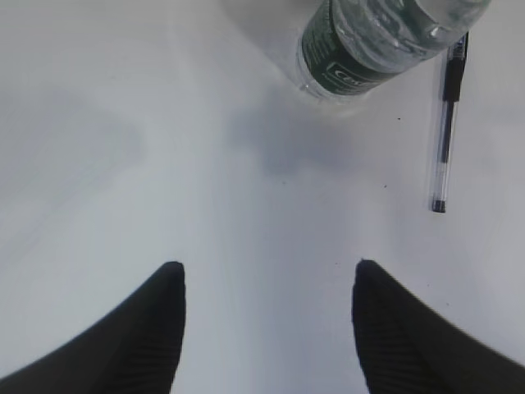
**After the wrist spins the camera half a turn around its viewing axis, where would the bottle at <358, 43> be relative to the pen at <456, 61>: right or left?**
right

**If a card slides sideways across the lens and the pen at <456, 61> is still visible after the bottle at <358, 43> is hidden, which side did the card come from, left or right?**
left

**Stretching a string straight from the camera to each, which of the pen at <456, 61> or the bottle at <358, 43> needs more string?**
the pen

